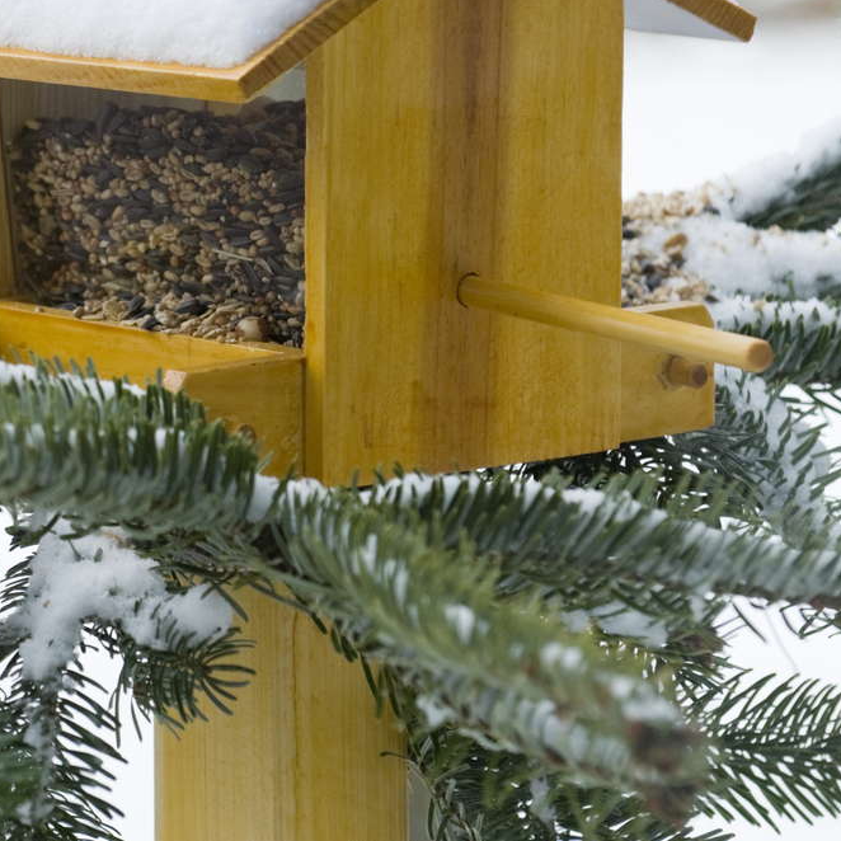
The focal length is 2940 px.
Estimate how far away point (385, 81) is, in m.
0.946
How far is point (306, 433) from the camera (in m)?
0.940
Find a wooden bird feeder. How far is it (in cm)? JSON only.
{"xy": [388, 283], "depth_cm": 94.9}
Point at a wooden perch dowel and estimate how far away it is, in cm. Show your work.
Location: (614, 322)
Edge pixels: (455, 289), (773, 358)
Apparent size = √((773 − 455)² + (358 − 289)²) = 325 px
True size ≈ 10.0 cm
Depth = focal length × true size ÷ apparent size = 2940 × 10.0 ÷ 325 = 90.5 cm
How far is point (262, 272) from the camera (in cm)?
99.8
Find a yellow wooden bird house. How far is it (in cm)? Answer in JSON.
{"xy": [357, 153], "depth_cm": 94.0}
